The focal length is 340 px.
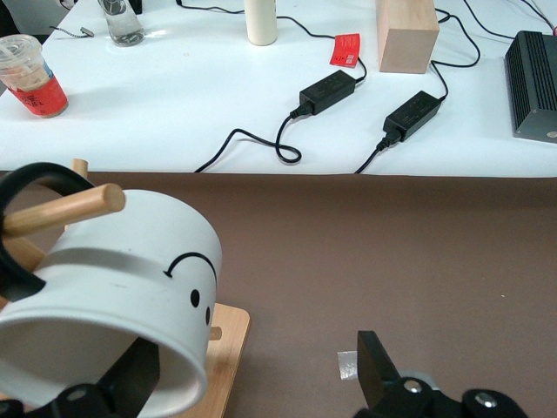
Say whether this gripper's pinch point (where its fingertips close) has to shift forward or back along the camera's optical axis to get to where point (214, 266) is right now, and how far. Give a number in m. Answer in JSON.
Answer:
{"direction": "forward", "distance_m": 0.023}

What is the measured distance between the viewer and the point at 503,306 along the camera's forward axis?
417 millimetres

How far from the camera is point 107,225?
155mm

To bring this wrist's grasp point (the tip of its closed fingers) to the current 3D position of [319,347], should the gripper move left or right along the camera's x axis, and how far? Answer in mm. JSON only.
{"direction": "right", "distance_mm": 56}

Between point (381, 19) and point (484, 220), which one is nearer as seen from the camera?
point (484, 220)

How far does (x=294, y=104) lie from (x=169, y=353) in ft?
1.821

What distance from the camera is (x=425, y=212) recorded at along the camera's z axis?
1.629 feet

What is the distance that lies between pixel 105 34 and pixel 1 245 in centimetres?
88.0

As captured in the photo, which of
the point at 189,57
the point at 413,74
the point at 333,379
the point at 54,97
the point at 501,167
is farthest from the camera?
the point at 189,57

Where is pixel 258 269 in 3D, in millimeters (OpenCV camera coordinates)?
(-30, 76, 454)

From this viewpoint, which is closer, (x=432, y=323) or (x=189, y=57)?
(x=432, y=323)

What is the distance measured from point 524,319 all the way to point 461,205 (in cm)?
17.0

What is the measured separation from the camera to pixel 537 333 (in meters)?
0.399

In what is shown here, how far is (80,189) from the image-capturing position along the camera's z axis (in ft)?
0.530

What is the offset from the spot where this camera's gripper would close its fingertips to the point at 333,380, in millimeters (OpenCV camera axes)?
(69, 126, 213)

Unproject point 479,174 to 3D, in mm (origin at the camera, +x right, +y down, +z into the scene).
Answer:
(324, -62, 545)

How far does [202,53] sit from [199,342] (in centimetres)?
74.3

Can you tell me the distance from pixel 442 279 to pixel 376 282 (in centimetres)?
8.7

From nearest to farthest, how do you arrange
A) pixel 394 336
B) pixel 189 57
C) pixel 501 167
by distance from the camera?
pixel 394 336 → pixel 501 167 → pixel 189 57

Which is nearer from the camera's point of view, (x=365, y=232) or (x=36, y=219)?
(x=36, y=219)

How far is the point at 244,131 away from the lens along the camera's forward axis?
603mm

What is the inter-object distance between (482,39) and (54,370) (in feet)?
3.085

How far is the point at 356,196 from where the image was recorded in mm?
516

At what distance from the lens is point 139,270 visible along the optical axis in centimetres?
14.2

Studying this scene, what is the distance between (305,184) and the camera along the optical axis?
20.94 inches

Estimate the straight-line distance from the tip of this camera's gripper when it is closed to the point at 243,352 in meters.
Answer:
0.256

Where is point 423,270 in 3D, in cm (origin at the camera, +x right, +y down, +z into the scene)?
(18.9, 7.6, 44.6)
